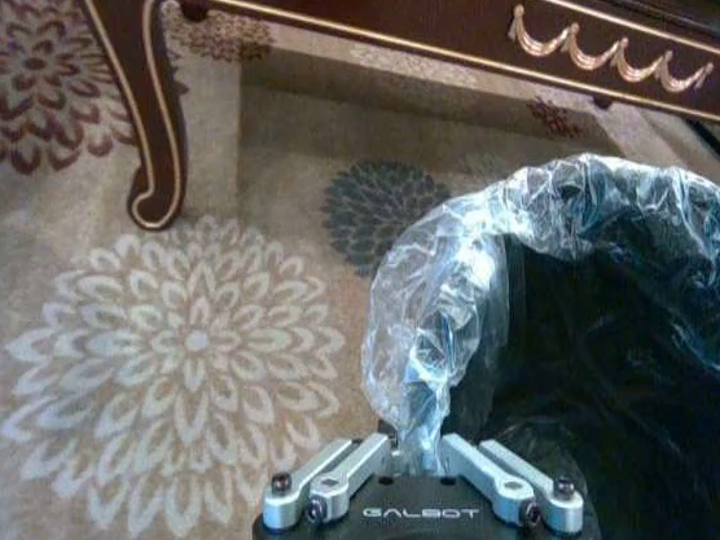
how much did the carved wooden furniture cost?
I can't tell its price from a photo.

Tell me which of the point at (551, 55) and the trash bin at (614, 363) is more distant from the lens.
Farther: the point at (551, 55)

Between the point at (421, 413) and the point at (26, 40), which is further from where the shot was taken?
My answer is the point at (26, 40).

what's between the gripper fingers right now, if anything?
The fingers are at the edge of a clear, crinkled plastic liner.

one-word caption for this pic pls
Liner

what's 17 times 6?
17 times 6 is 102.

